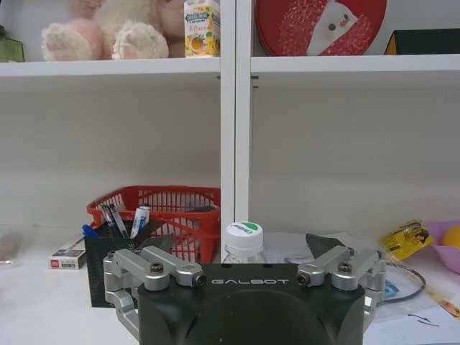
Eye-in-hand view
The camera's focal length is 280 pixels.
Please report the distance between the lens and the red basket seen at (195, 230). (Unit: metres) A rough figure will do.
roughly 0.46m
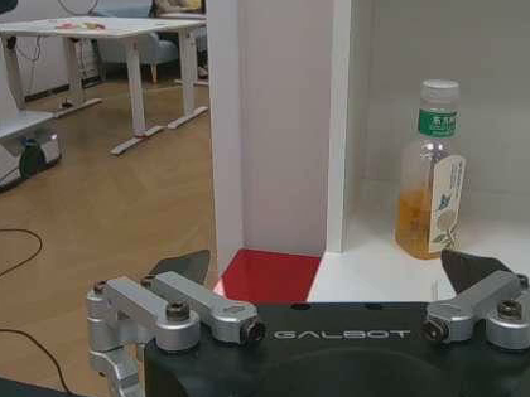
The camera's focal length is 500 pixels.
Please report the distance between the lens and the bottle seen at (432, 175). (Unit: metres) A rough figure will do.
roughly 0.54m
